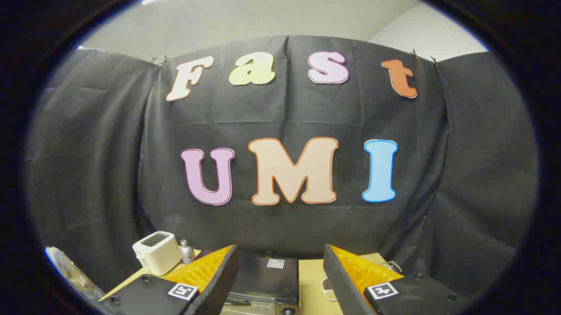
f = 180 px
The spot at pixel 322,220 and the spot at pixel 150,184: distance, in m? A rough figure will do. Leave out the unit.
0.98
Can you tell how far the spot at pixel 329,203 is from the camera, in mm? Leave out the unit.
699
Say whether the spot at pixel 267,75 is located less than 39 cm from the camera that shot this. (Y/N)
N
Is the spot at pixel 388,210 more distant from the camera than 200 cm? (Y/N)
N
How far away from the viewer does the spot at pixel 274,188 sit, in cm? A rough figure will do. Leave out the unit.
73
